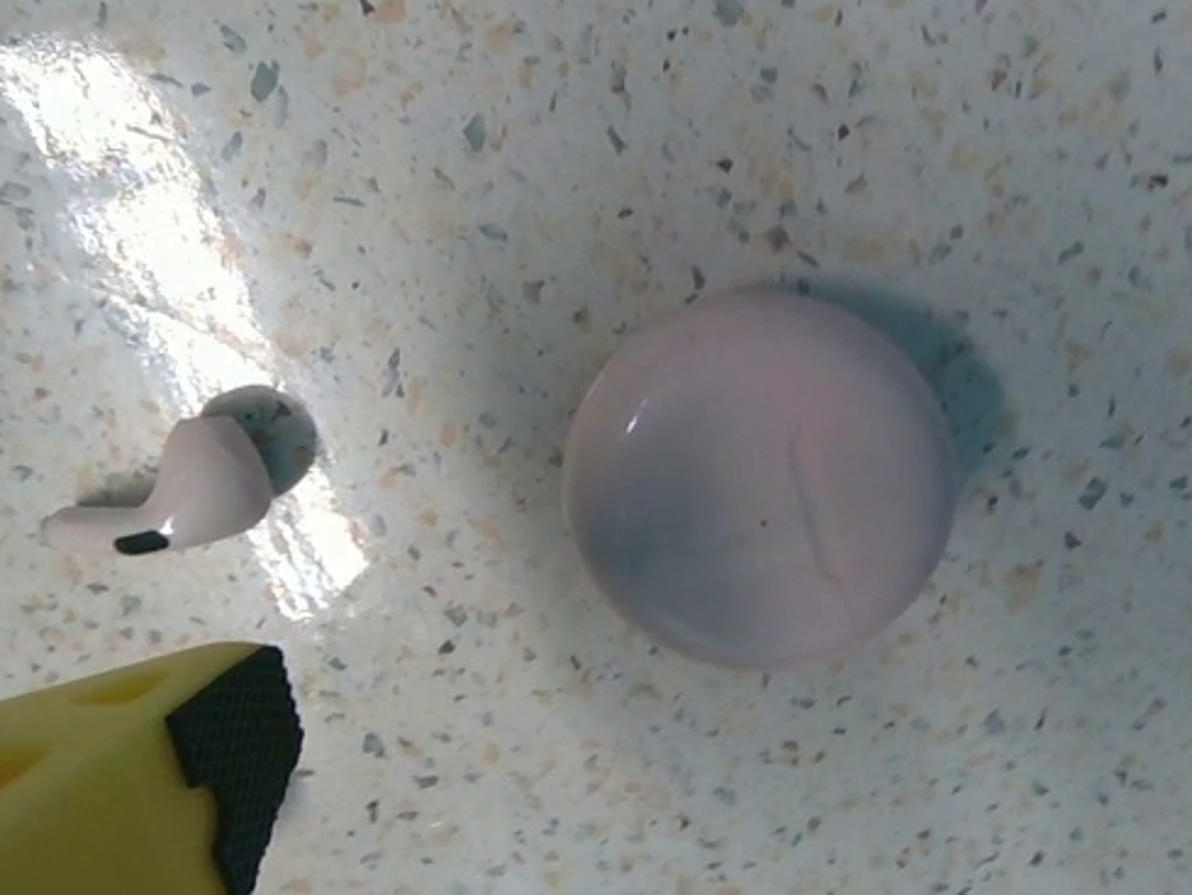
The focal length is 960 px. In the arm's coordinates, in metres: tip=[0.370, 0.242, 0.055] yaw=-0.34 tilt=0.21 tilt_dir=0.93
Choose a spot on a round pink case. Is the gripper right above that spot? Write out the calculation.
Round pink case: at (759, 508)
Spot straight below the gripper: (736, 554)
Offset right in the image ~ 0.003 m
Offset up in the image ~ 0.006 m
Image right, in the arm's axes = (cos(yaw), sin(yaw)) = (cos(-0.34), sin(-0.34)) = (0.943, -0.333)
Image up, in the arm's axes = (-sin(yaw), cos(yaw)) = (0.333, 0.943)
Move = offset right * image right + offset up * image up = 0.003 * (0.943, -0.333) + 0.006 * (0.333, 0.943) = (0.005, 0.005) m
Target = tip + move = (0.370, 0.242) + (0.005, 0.005) = (0.375, 0.247) m
Distance to move = sqrt(0.005**2 + 0.005**2) = 0.007 m
Lined up (within 0.02 m)? 0.007 < 0.02, so yes
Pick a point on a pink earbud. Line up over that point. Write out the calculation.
Pink earbud: at (174, 491)
Spot straight below the gripper: (736, 554)
Offset right in the image ~ -0.070 m
Offset up in the image ~ 0.009 m
Image right, in the arm's axes = (cos(yaw), sin(yaw)) = (cos(-0.34), sin(-0.34)) = (0.943, -0.333)
Image up, in the arm's axes = (-sin(yaw), cos(yaw)) = (0.333, 0.943)
Move = offset right * image right + offset up * image up = -0.070 * (0.943, -0.333) + 0.009 * (0.333, 0.943) = (-0.063, 0.032) m
Target = tip + move = (0.370, 0.242) + (-0.063, 0.032) = (0.307, 0.274) m
Distance to move = sqrt((-0.063)**2 + 0.032**2) = 0.071 m
Lined up before moving (within 0.02 m)? 0.071 >= 0.02, so no
